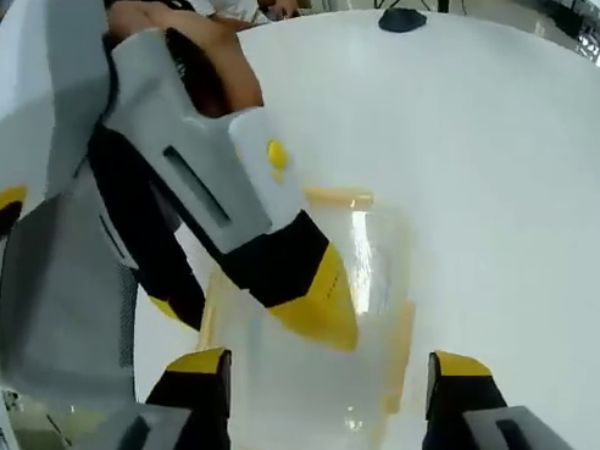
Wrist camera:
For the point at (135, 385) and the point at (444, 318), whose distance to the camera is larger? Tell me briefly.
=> The point at (135, 385) sits farther back.
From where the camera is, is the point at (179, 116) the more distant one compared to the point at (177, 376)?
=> no
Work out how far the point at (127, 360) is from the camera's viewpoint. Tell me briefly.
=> Depth: 240 millimetres.
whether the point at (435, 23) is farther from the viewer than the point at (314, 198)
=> yes
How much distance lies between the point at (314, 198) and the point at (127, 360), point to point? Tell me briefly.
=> Somewhere around 307 millimetres.
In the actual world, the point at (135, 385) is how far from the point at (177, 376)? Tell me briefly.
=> I get 234 millimetres.
